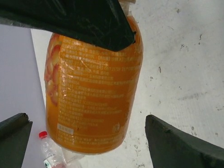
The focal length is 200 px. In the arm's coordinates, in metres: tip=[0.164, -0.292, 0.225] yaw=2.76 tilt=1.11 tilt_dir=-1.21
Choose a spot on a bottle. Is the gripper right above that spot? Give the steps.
Bottle: pixel (92, 89)
Where the gripper would land: (86, 118)
Gap right in the image ~ 0.030 m
Gap up in the image ~ 0.027 m
Image right, in the arm's axes = (cos(yaw), sin(yaw)) = (cos(2.76), sin(2.76)) = (-0.928, 0.372)
Image up, in the arm's axes = (-sin(yaw), cos(yaw)) = (-0.372, -0.928)
Move = gap right * image right + gap up * image up = 0.030 * (-0.928, 0.372) + 0.027 * (-0.372, -0.928) = (-0.038, -0.014) m
Target = tip + move = (0.164, -0.292) + (-0.038, -0.014) = (0.126, -0.306) m
Length of the move = sqrt((-0.038)**2 + (-0.014)**2) = 0.040 m
Lined up (within 0.02 m)? 0.040 >= 0.02, so no
